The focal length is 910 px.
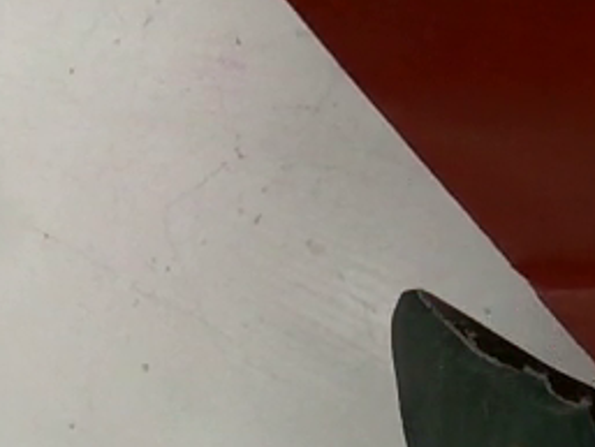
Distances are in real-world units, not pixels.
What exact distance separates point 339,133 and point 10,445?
0.571 feet

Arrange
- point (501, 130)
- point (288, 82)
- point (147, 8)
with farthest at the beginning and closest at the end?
1. point (147, 8)
2. point (288, 82)
3. point (501, 130)

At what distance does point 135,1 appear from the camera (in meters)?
0.432

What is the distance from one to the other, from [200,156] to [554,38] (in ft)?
0.785

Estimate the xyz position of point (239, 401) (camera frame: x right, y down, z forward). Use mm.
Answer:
(-19, 57, 291)

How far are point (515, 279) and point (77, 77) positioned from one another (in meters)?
0.256

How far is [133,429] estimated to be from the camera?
0.312m

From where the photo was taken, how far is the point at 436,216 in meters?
0.281

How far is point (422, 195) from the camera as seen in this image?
0.287 metres

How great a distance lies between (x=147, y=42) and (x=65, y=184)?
0.075 metres

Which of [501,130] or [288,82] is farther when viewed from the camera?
[288,82]

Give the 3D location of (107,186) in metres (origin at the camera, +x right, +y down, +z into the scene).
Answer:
(-0.081, -0.016, 0.381)

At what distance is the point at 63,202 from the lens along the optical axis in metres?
0.394

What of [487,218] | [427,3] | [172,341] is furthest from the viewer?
[172,341]

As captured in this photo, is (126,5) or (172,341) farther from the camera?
(126,5)

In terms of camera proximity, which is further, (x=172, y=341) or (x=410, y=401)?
(x=172, y=341)

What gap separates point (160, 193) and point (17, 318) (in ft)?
0.277

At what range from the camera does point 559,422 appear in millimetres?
94

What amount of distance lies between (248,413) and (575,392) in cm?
19.4

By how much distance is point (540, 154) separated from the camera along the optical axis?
0.153 metres

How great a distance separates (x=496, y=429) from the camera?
0.347ft

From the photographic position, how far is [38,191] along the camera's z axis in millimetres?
408

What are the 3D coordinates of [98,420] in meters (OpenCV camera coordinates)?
(-0.072, 0.071, 0.323)
